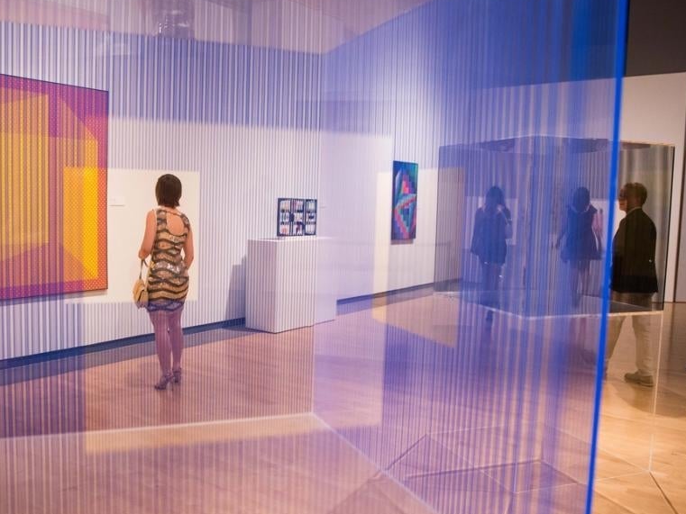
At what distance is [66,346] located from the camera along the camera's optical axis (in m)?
2.49

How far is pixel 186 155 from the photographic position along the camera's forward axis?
288 cm

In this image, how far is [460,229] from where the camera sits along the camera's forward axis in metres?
2.81

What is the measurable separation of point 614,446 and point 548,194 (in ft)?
7.38

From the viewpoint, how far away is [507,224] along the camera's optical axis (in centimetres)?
259

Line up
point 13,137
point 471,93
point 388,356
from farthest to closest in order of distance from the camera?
point 388,356 > point 471,93 > point 13,137

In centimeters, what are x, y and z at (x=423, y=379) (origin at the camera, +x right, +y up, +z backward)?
(36, -55, -299)

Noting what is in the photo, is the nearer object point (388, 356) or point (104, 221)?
point (104, 221)

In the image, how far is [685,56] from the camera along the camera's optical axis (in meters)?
7.40

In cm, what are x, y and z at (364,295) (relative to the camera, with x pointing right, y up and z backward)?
(11, -20, -341)

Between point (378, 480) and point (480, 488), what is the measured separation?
75 centimetres

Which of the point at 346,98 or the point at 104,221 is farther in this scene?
the point at 346,98

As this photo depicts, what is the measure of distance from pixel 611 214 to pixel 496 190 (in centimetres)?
56

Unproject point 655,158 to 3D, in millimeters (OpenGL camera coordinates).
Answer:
(2071, 652, -4530)

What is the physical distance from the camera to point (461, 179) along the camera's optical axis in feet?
9.29

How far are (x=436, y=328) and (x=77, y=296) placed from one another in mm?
1527

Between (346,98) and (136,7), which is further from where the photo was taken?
(346,98)

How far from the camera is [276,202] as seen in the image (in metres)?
3.73

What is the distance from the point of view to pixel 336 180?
3.63 m

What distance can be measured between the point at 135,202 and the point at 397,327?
1.36 metres

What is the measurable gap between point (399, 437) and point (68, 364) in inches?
60.7

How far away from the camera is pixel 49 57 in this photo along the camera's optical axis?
7.97 feet

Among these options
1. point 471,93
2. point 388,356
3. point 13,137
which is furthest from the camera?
point 388,356
